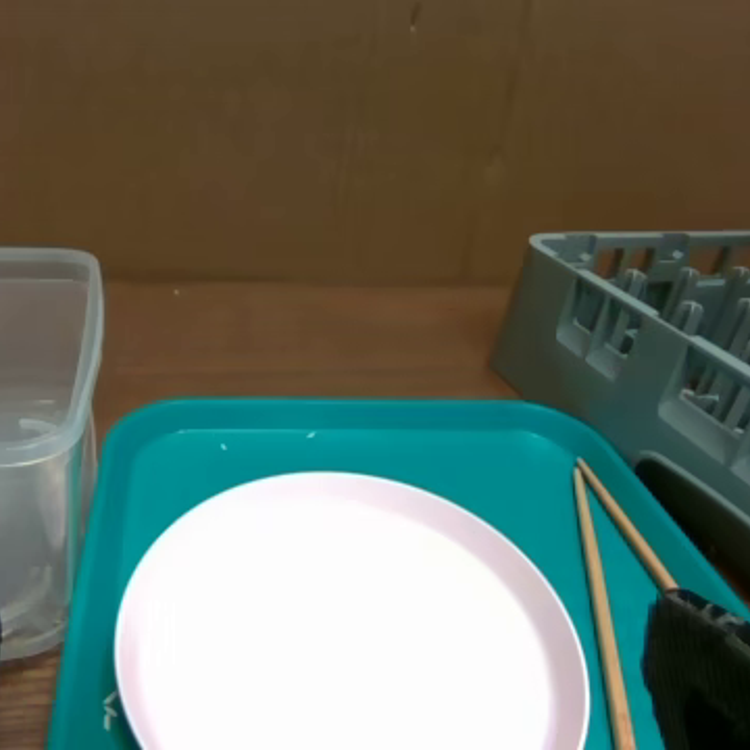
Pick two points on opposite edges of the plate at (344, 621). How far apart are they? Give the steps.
True size ≈ 18.7 cm
Edge pixels: (119, 611), (565, 611)
Size in the image = 565 - 119 = 446 px
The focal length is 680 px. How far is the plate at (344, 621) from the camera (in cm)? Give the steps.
Depth = focal length * true size / size in the image = 680 * 18.7 / 446 = 28.5 cm
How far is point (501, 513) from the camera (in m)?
0.37
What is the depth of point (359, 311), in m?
0.59
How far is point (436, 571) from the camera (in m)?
0.32
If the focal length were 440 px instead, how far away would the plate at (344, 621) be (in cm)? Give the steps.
Depth = focal length * true size / size in the image = 440 * 18.7 / 446 = 18.4 cm
